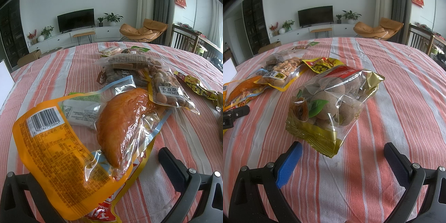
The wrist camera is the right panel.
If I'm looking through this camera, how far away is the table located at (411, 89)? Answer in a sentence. It's about 0.151 m away.
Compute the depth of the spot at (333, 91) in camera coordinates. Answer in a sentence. Its depth is about 0.087 m.
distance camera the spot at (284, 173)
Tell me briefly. Estimated at 0.062 m.
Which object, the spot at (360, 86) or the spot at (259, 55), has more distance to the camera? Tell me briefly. the spot at (259, 55)
